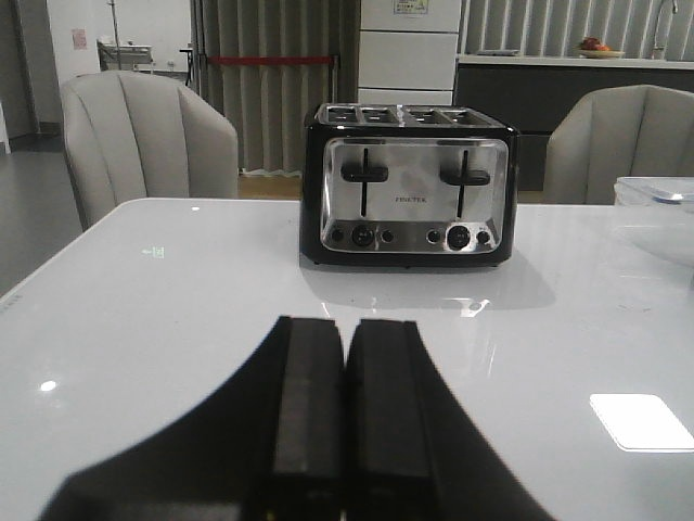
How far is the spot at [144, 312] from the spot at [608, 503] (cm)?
It comes to 43.3 cm.

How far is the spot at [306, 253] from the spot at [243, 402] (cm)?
It comes to 57.2 cm.

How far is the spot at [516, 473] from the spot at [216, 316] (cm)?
It comes to 31.7 cm.

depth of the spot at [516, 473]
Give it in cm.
The depth is 35.1 cm.

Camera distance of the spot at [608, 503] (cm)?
Somewhere near 33.0 cm.

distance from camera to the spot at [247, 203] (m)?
0.909 m, roughly.

